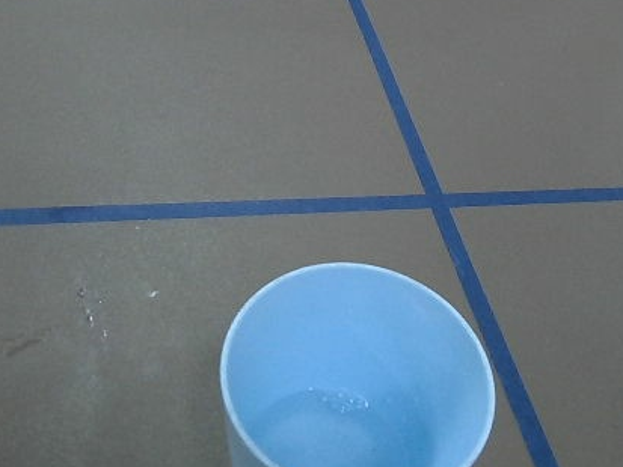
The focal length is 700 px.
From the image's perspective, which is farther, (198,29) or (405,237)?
(198,29)

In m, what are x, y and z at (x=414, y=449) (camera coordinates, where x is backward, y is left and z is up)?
(-0.236, -0.035, -0.074)

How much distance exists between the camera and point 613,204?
0.38 m

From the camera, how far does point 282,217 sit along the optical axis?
1.120ft

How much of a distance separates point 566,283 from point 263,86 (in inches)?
7.95

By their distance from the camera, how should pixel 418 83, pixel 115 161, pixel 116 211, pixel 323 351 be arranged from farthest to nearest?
pixel 418 83, pixel 115 161, pixel 116 211, pixel 323 351

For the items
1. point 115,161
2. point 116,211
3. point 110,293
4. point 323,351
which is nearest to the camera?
point 323,351

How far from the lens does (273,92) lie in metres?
0.41

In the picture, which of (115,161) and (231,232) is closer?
(231,232)

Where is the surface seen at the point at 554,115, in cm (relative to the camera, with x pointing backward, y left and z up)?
(-43.2, -15.2, 7.4)

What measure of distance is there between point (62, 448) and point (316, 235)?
5.76 inches

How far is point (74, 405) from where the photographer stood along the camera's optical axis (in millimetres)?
261

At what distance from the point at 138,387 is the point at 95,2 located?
278 mm

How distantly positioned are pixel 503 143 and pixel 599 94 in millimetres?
101

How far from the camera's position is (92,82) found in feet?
1.28

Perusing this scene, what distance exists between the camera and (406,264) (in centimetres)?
33.1

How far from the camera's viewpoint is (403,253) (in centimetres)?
33.6

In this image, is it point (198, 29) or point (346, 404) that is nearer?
point (346, 404)

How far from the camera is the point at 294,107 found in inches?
15.77

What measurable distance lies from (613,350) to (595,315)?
0.02m

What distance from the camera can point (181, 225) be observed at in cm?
32.9

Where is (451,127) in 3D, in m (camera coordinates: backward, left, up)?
(-0.409, -0.083, 0.063)

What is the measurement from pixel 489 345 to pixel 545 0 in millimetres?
336
